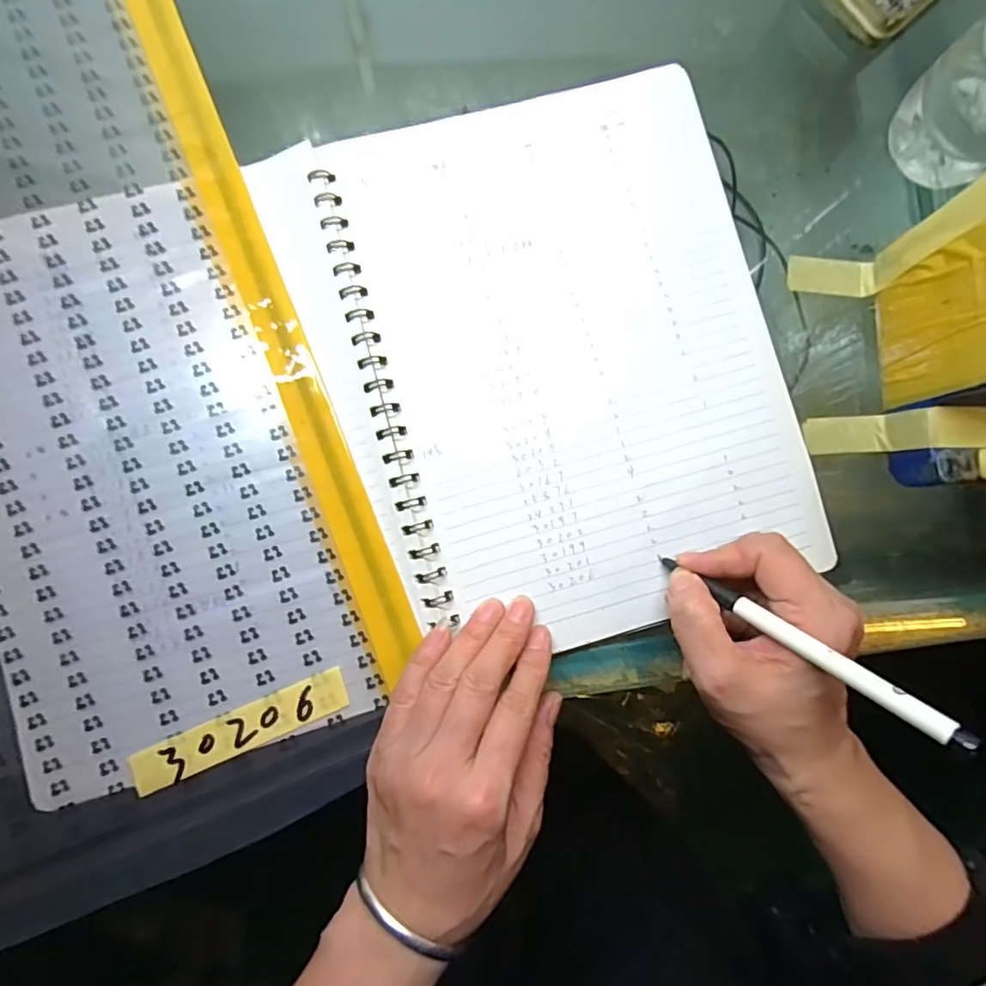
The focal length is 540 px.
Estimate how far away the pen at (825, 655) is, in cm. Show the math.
Edges: (702, 580), (977, 750)
True span parallel to the image plane ≈ 13.6 cm
Span in the image = sqrt((977 - 702)^2 + (750 - 580)^2) = 323 px
Distance = focal length * true span / span in the image = 540 * 13.6 / 323 = 22.7 cm
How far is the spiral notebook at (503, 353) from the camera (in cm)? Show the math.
Edges: (463, 113), (625, 634)
True span parallel to the image plane ≈ 28.7 cm
Span in the image = sqrt((625 - 463)^2 + (634 - 113)^2) = 546 px
Distance = focal length * true span / span in the image = 540 * 28.7 / 546 = 28.4 cm
